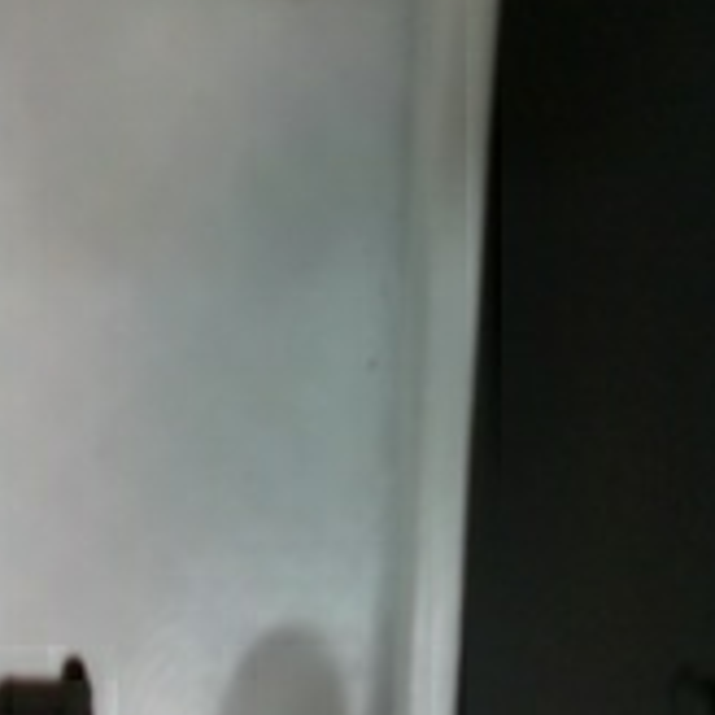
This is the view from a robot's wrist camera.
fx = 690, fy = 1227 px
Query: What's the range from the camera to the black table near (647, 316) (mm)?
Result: ~131 millimetres
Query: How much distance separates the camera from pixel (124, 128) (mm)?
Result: ~115 millimetres
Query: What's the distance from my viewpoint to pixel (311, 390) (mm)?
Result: ~126 millimetres
